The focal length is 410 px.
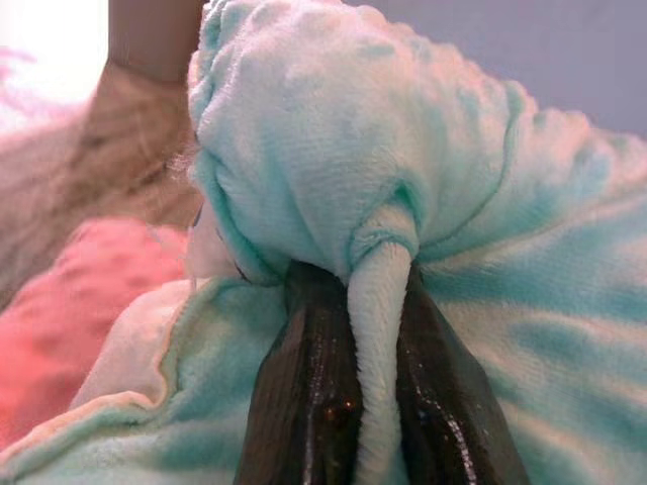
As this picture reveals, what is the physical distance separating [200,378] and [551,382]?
7.3 centimetres

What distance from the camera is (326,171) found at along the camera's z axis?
0.236 feet

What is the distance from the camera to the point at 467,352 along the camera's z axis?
66mm

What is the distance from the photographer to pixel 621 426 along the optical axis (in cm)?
7.7

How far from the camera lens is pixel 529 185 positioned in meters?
0.102

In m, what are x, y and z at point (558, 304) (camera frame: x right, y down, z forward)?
(0.052, 0.014, 0.091)

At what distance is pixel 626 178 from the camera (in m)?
0.108

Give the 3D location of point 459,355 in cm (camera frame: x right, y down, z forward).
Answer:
(2.1, 1.7, 6.3)

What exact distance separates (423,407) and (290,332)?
0.077 ft

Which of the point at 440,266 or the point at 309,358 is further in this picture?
the point at 440,266

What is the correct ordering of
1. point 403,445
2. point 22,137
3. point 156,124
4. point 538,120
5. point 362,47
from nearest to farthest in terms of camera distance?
point 403,445, point 362,47, point 538,120, point 22,137, point 156,124

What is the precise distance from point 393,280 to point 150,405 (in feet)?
0.201

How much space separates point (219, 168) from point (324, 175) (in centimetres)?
2.6

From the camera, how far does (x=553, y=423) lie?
7.6 cm

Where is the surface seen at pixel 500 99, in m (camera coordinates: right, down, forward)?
(0.045, -0.037, 0.105)

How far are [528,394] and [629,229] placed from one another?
51 mm

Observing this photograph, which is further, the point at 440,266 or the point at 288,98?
the point at 440,266

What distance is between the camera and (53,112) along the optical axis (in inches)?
35.87

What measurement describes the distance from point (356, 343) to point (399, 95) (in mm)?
49

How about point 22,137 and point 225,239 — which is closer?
point 225,239

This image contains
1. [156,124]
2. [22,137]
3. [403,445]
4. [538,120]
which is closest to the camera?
[403,445]

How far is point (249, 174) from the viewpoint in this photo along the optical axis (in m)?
0.080

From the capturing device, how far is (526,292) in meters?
0.094
